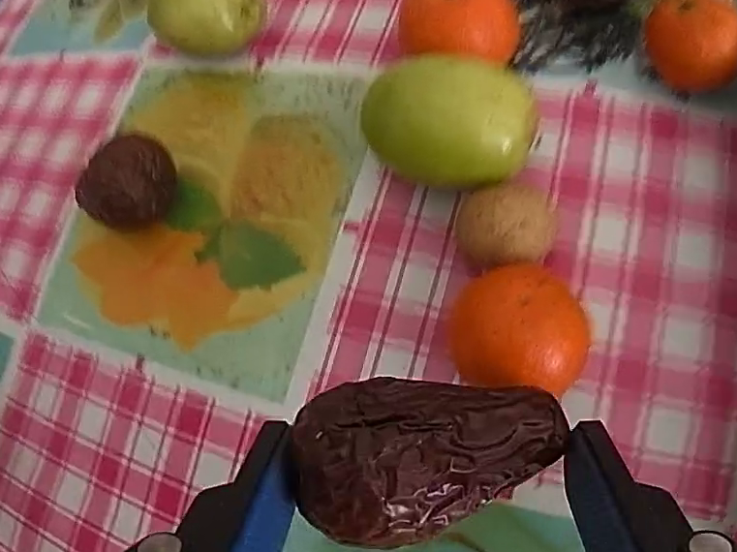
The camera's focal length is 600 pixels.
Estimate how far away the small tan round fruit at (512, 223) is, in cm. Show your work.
Actual size ≈ 2.7 cm
Edges: (454, 230), (556, 219)
Size in pixels = √((556 - 454)² + (230 - 219)²) = 103 px
Distance from the camera = focal length · actual size / size in pixels = 600 · 2.7 / 103 = 15.7 cm
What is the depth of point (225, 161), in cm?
19.7
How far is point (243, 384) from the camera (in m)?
0.170
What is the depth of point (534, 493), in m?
0.149
